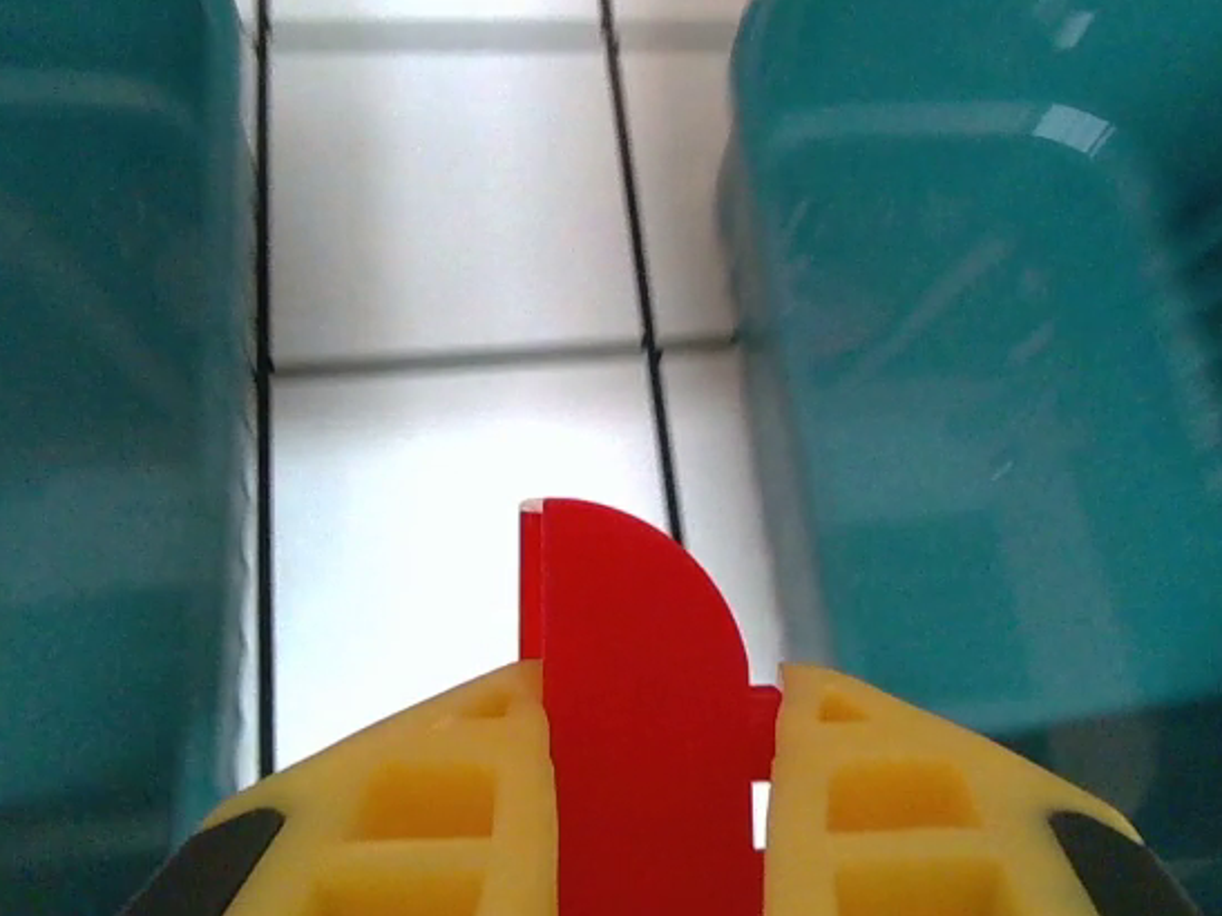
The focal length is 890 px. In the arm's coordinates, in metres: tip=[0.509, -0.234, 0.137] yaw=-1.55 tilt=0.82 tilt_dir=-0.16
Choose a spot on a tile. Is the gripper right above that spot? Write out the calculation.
Tile: pixel (445, 188)
Spot straight below the gripper: (641, 715)
Gap right in the image ≈ -0.031 m
Gap up in the image ≈ 0.134 m
Image right, in the arm's axes = (cos(yaw), sin(yaw)) = (cos(-1.55), sin(-1.55)) = (0.021, -1.000)
Image up, in the arm's axes = (-sin(yaw), cos(yaw)) = (1.000, 0.021)
Move = gap right · image right + gap up · image up = -0.031 · (0.021, -1.000) + 0.134 · (1.000, 0.021) = (0.133, 0.034) m
Goal = tip + move = (0.509, -0.234) + (0.133, 0.034) = (0.642, -0.200) m
Length of the move = √(0.133² + 0.034²) = 0.137 m
Lined up (within 0.02 m)? 0.137 ≥ 0.02, so no
